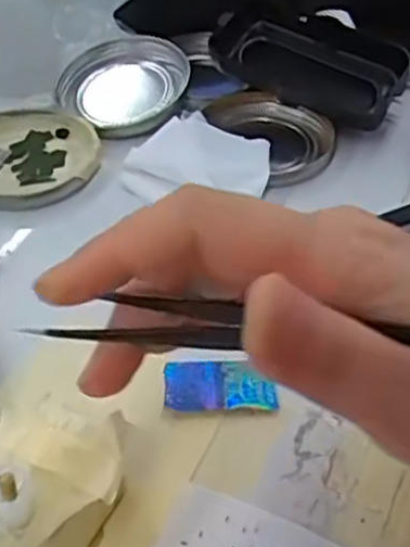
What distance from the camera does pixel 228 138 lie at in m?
0.418

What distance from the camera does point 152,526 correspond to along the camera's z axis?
9.96 inches

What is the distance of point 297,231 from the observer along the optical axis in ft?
0.587

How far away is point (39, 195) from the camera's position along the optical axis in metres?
0.388

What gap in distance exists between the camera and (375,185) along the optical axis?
1.327 ft

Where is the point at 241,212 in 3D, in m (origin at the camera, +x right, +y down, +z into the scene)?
(0.009, -0.014, 0.180)

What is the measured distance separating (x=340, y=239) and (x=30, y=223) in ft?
0.750

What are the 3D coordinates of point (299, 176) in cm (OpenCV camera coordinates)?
(5.0, -5.1, 40.2)

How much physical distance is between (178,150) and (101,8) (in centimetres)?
16.5

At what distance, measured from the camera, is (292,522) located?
0.842 ft

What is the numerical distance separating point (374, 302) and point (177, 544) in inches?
4.88

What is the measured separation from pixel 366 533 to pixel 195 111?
264mm

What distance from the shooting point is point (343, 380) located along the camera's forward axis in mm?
164

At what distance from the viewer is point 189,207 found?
17.9cm

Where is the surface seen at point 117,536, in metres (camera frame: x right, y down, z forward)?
(-0.030, 0.091, 0.251)

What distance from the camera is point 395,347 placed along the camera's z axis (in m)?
0.167
